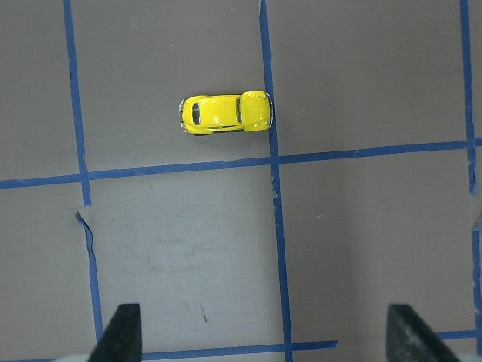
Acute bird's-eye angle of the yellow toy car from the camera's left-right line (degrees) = 4
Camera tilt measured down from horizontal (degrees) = 85
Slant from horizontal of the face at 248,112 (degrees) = 9
